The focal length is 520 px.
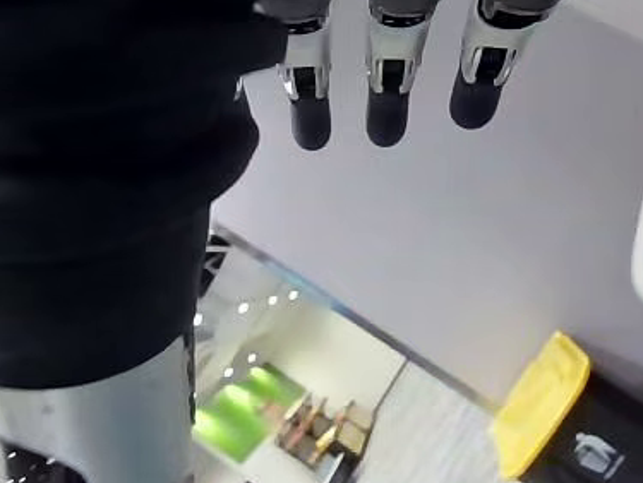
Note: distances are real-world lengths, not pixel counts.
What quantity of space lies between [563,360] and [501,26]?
1296 mm

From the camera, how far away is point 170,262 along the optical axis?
64mm

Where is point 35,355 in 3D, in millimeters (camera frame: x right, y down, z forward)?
(-35, 14, 64)

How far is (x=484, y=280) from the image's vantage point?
150.3 cm

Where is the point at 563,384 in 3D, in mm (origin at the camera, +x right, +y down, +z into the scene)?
(537, 316, 1156)

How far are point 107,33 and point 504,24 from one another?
78 mm

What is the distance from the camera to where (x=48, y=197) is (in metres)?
0.05

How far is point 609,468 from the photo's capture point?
1.14 metres

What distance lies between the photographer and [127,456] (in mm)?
104

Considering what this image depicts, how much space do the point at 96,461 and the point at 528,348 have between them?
59.98 inches

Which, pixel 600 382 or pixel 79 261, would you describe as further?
pixel 600 382

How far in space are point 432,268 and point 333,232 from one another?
319 millimetres

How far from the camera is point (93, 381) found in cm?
9.1

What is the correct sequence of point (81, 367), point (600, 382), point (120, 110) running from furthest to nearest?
point (600, 382) > point (81, 367) > point (120, 110)

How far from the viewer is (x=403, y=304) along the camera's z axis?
1.55m

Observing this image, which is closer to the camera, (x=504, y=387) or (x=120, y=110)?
(x=120, y=110)

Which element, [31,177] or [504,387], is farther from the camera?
[504,387]

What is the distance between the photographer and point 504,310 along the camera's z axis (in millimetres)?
1485

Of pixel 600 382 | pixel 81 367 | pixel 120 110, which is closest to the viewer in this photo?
pixel 120 110

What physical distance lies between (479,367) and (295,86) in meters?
1.50

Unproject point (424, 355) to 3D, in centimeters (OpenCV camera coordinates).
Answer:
(30.4, 33.3, 152.5)

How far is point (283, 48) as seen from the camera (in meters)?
0.06

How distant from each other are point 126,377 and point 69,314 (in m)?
0.04
